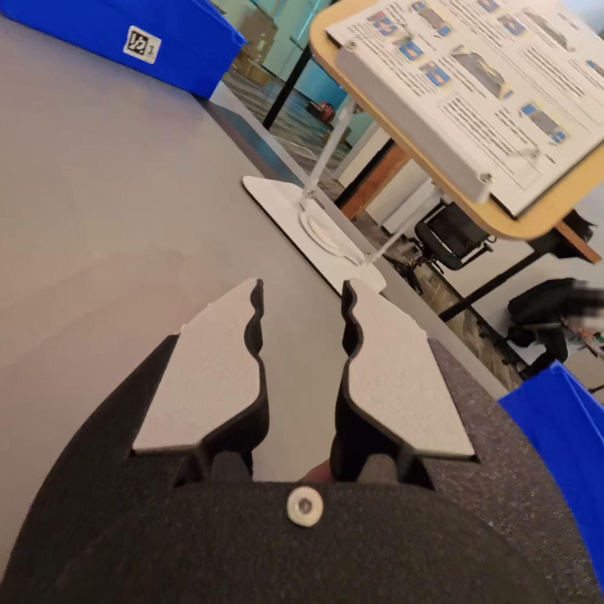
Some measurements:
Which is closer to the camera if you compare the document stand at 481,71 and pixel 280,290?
Looks like pixel 280,290.
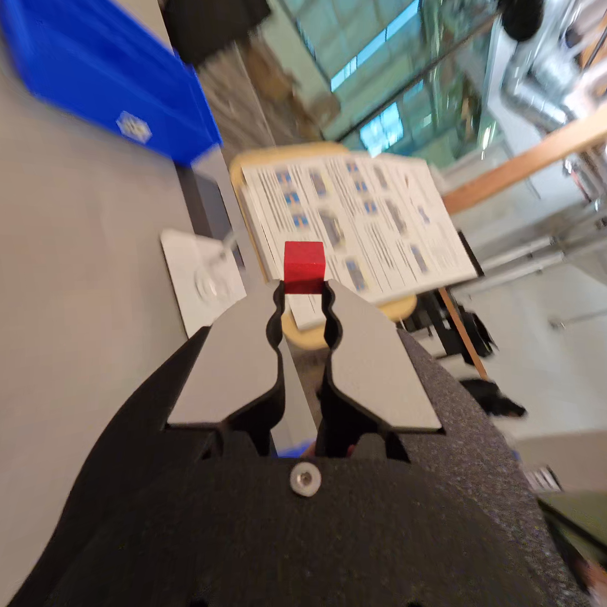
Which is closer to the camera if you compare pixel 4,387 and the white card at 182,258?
Looks like pixel 4,387.
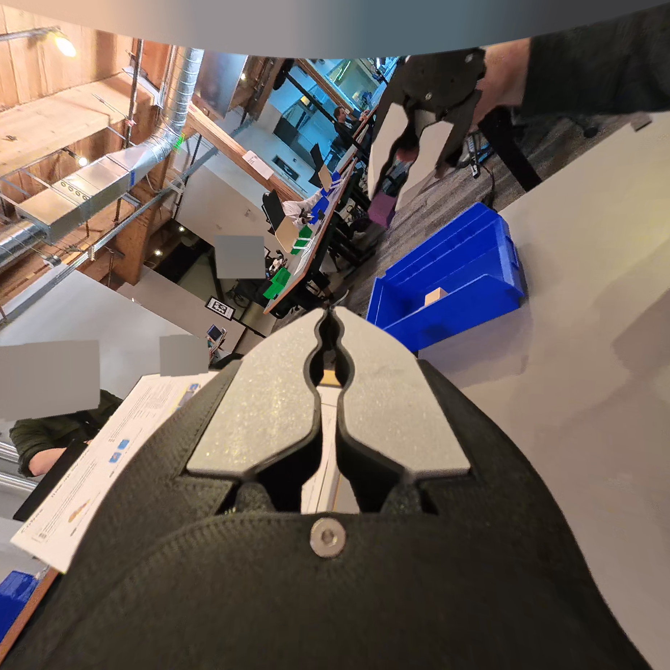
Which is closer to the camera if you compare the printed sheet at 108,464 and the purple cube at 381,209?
Looks like the purple cube.
